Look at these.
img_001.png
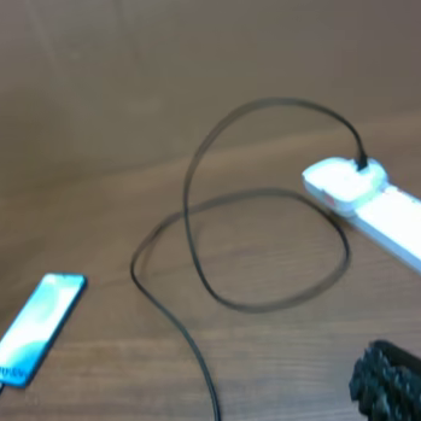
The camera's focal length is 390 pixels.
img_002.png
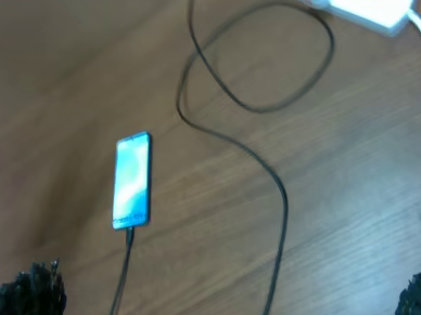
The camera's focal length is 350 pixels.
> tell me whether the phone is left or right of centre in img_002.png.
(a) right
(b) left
(b)
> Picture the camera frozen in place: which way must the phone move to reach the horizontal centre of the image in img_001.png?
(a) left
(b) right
(b)
